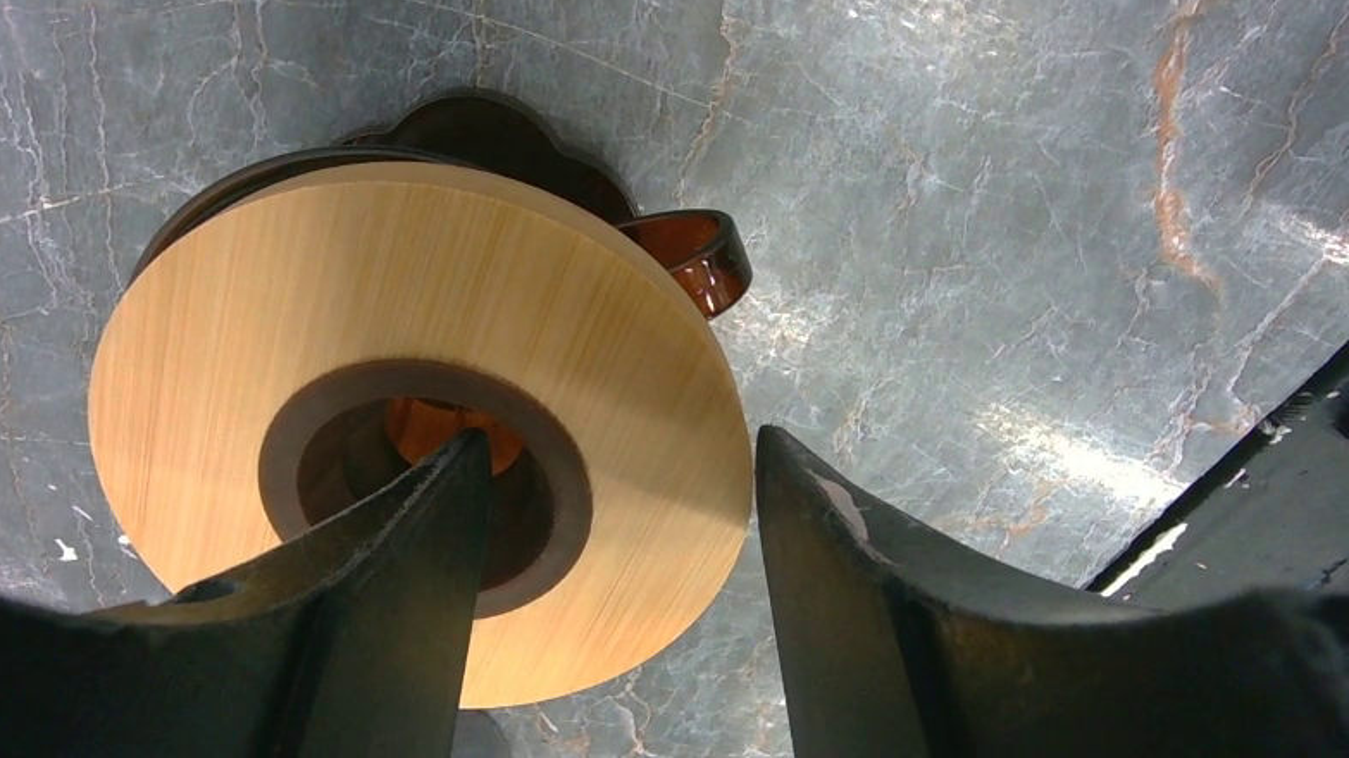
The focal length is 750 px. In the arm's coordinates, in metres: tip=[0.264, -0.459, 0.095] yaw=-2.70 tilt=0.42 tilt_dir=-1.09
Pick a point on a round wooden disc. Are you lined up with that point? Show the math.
Round wooden disc: pixel (383, 262)
Spot straight below the gripper: (620, 440)
Error right in the image ≈ -0.036 m
Error up in the image ≈ 0.043 m
Image right, in the arm's axes = (cos(yaw), sin(yaw)) = (cos(-2.70), sin(-2.70)) = (-0.904, -0.427)
Image up, in the arm's axes = (-sin(yaw), cos(yaw)) = (0.427, -0.904)
Move = error right × image right + error up × image up = -0.036 × (-0.904, -0.427) + 0.043 × (0.427, -0.904) = (0.051, -0.024) m
New position = tip + move = (0.264, -0.459) + (0.051, -0.024) = (0.315, -0.483) m
Distance to move = √(0.051² + (-0.024)²) = 0.056 m
Lined up (within 0.02 m)? 0.056 ≥ 0.02, so no
